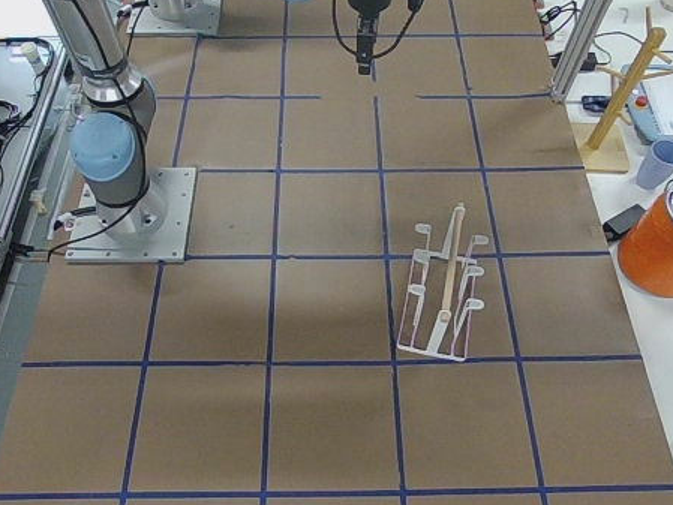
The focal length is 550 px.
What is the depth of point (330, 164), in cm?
130.8
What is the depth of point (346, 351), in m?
1.073
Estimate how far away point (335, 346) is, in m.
1.079
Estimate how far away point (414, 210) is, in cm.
123.8
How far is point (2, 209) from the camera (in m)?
2.064
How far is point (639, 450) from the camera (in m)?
0.975
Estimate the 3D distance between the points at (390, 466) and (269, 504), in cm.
21.9
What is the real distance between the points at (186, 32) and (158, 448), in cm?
114.7
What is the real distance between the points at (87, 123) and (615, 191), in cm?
120.9
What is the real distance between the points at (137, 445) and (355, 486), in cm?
39.6
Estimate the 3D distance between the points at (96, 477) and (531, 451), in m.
0.765
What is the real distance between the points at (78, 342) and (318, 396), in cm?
48.6
